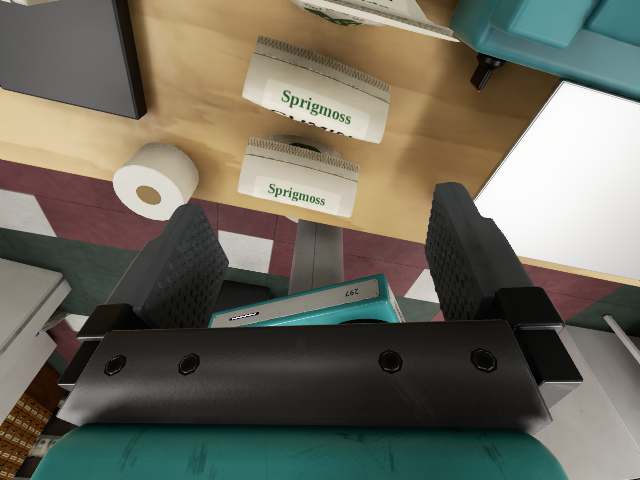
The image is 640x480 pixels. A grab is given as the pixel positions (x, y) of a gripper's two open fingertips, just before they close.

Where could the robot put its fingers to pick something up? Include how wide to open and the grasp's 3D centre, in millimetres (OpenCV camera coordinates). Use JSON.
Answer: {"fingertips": [[301, 133], [338, 41]], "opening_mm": 69, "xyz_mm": [-1, -109, 219]}

